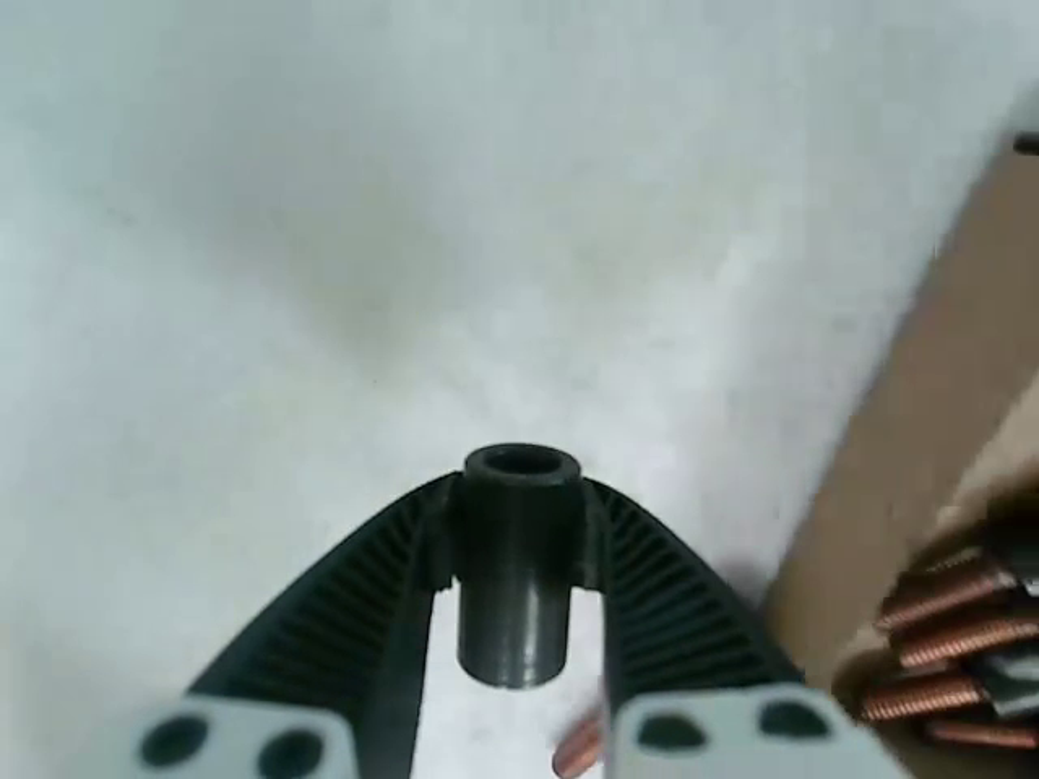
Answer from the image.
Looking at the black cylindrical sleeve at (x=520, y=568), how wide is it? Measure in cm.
1.9 cm, roughly.
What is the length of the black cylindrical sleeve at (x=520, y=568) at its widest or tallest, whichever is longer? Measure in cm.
I'd say 4.1 cm.
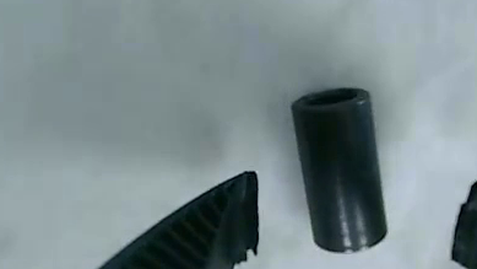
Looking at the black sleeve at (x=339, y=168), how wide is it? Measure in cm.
1.8 cm, roughly.
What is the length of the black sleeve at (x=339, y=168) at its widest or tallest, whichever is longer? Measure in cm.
I'd say 3.8 cm.
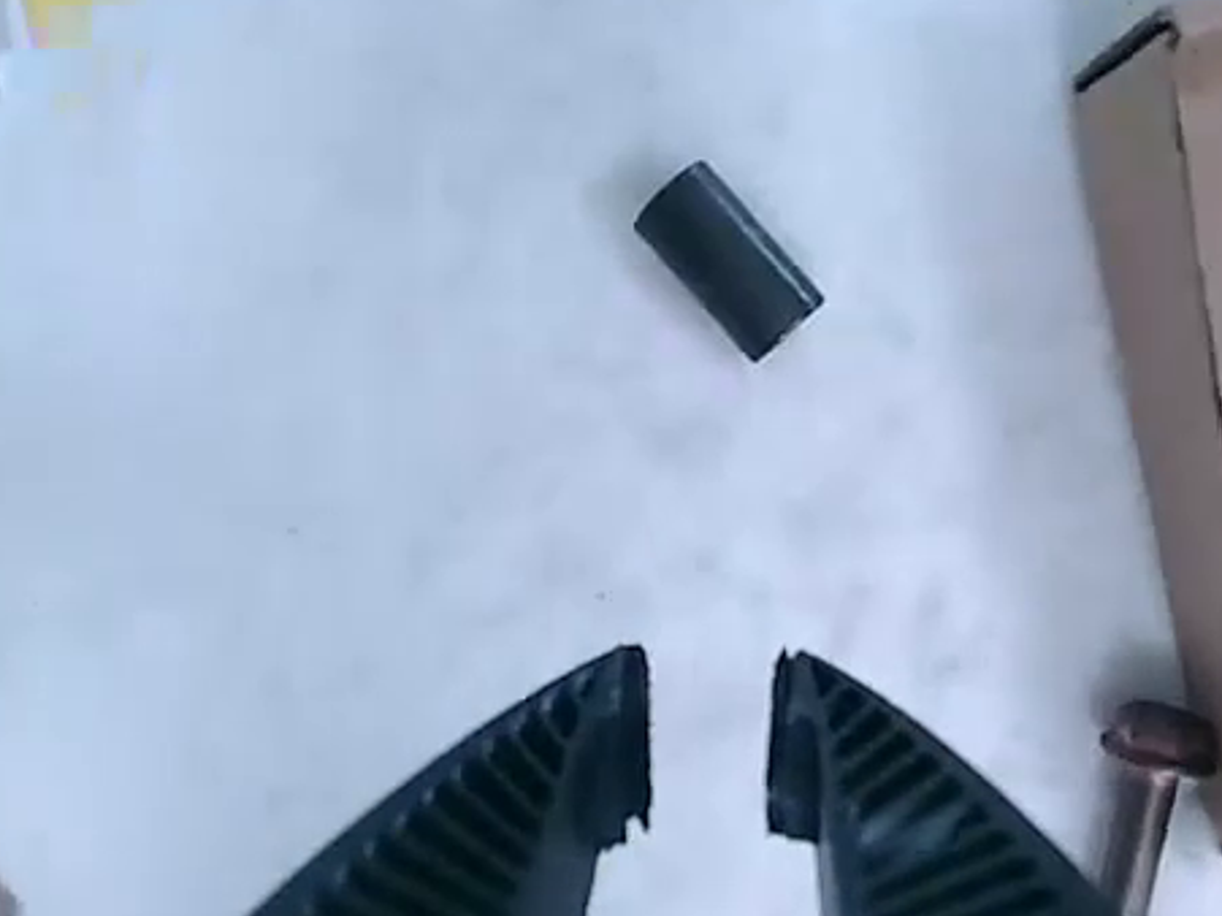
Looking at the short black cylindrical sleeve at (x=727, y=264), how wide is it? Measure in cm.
1.7 cm, roughly.
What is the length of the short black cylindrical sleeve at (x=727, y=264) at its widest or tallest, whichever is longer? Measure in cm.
I'd say 3.4 cm.
